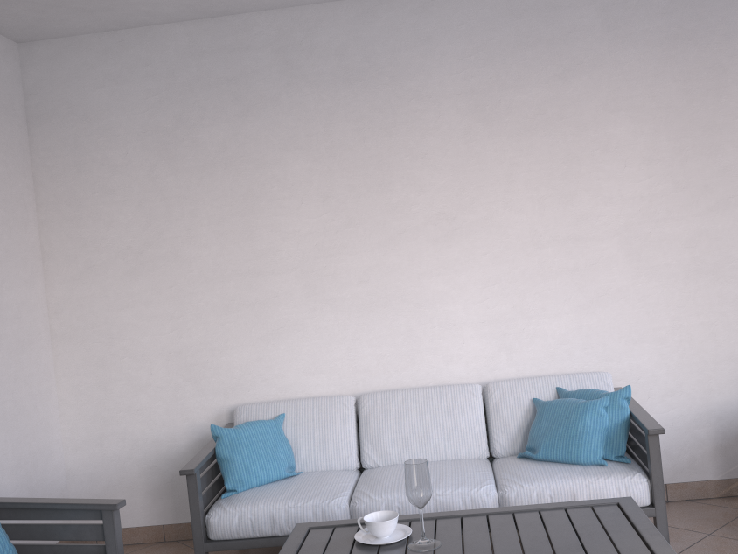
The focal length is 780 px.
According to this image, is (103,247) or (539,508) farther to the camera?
(103,247)

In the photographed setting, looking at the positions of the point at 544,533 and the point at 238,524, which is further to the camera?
the point at 238,524

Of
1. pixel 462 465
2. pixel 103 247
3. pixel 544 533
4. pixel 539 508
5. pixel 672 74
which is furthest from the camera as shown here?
pixel 103 247

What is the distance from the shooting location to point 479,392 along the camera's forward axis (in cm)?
404

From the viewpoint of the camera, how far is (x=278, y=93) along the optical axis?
14.2ft

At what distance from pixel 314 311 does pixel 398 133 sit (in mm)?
1082

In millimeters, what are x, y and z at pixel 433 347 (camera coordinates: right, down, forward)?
(354, 385, 4249)

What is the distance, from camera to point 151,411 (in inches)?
174

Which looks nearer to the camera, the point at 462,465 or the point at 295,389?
the point at 462,465

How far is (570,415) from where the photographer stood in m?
3.66

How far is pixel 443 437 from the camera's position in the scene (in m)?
3.95

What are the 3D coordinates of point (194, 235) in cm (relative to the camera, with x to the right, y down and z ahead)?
(-98, -23, 438)

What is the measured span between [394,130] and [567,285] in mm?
1262

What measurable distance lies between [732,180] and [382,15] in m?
2.08

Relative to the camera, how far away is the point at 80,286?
14.6 feet

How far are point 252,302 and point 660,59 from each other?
257cm

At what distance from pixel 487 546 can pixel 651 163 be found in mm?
2465

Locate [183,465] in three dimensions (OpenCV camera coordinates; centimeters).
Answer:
(-105, 106, 441)

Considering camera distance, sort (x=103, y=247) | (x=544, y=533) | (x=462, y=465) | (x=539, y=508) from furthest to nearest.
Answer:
(x=103, y=247) → (x=462, y=465) → (x=539, y=508) → (x=544, y=533)

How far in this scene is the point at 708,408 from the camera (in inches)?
162

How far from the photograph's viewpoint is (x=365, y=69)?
168 inches

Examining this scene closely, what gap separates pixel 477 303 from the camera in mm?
4222

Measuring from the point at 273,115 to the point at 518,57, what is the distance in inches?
54.3
